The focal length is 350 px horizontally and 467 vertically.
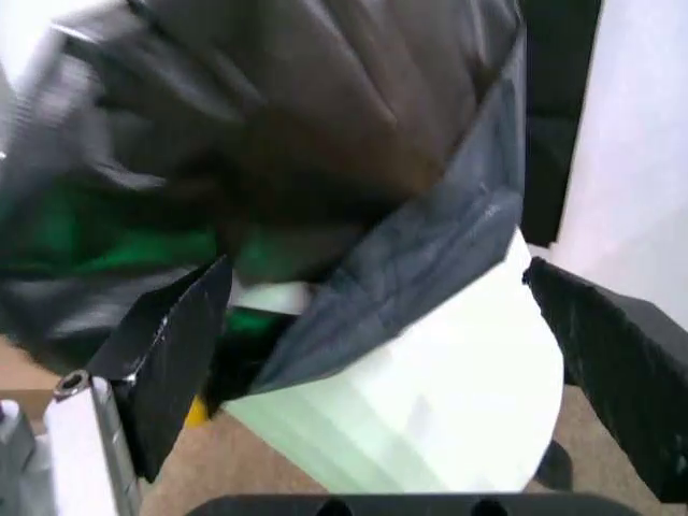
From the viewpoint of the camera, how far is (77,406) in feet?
0.214

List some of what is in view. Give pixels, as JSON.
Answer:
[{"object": "trash bin", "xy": [430, 404]}, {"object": "garbage bag", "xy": [321, 129]}]

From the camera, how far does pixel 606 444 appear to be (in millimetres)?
480

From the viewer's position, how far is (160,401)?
0.083 metres

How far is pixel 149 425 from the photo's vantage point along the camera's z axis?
0.257 ft

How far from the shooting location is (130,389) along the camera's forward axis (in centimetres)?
7.2
